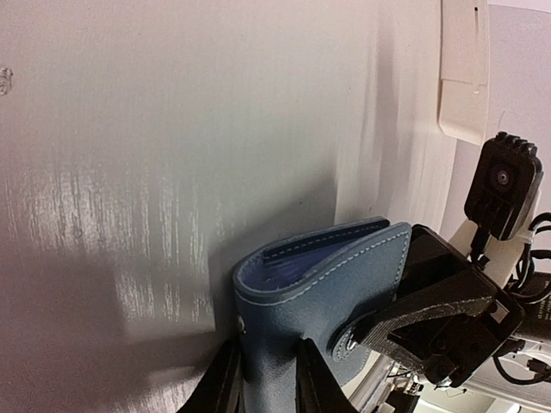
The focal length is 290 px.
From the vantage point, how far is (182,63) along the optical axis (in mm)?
58

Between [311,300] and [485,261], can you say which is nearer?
[311,300]

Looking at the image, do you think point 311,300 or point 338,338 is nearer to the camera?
point 311,300

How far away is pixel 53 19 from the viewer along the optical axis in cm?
3.5

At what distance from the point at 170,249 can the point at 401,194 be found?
206mm

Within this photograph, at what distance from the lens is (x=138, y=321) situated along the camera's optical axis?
0.064 meters

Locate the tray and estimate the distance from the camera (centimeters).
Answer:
(463, 77), 27.7 centimeters

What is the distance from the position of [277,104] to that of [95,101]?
53 millimetres

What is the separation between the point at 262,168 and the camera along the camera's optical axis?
8.6 centimetres

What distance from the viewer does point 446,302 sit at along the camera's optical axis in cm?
11.4

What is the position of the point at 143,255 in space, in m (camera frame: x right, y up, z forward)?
(-0.028, -0.012, 0.062)

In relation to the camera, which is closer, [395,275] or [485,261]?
[395,275]

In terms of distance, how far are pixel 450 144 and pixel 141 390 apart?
58.8 centimetres

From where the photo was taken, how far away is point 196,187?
70 millimetres

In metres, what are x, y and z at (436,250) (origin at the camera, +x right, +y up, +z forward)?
(0.100, -0.029, 0.153)

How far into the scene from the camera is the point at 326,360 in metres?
0.106

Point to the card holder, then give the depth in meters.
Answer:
(318,284), 0.082 meters

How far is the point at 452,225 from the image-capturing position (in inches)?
25.90

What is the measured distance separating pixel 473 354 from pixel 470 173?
641 mm
